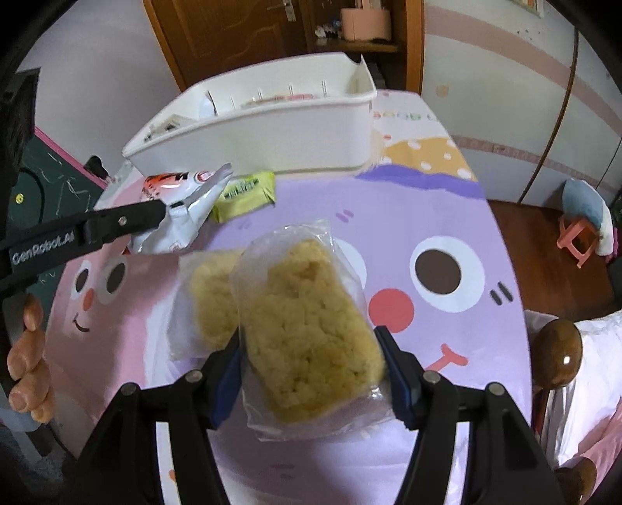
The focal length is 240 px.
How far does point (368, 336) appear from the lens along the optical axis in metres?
0.094

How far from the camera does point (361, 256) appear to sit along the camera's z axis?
0.185 metres

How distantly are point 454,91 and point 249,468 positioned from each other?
3.440 ft

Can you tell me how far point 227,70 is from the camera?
1.010 metres

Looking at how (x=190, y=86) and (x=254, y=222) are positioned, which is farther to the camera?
(x=190, y=86)

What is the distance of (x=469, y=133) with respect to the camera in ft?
2.282

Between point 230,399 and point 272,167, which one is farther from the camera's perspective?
point 272,167

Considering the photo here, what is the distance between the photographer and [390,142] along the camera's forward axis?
0.838 feet

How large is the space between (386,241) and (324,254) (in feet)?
0.294

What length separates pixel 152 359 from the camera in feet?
0.546

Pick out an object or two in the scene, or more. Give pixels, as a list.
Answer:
- clear-wrapped yellow crumbly cake [306,330]

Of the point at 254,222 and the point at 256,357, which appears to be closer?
the point at 256,357

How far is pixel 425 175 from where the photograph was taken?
0.721ft

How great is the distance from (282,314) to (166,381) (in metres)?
0.144

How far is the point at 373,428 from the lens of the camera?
0.124 m

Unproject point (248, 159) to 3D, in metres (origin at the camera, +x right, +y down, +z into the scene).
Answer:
(-0.067, -0.115, 0.229)

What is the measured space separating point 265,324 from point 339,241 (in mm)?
114

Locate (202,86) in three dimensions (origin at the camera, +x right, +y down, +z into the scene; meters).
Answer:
(-0.210, -0.349, 0.320)
